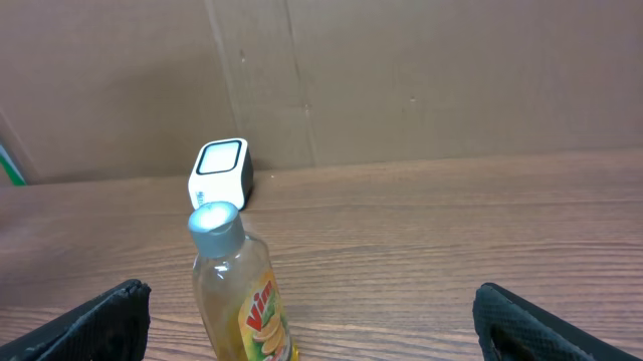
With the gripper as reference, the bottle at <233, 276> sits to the left.
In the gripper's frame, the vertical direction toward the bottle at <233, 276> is down.
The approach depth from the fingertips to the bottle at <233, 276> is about 8.8 cm.
